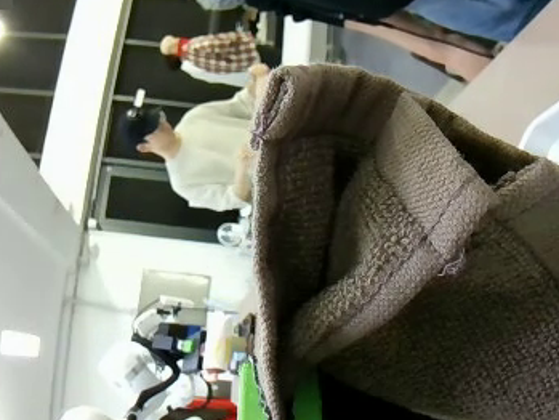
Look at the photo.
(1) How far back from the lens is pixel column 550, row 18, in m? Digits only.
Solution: 0.51
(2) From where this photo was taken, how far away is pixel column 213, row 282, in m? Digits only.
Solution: 5.66
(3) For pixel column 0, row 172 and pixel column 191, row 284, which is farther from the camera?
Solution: pixel column 191, row 284
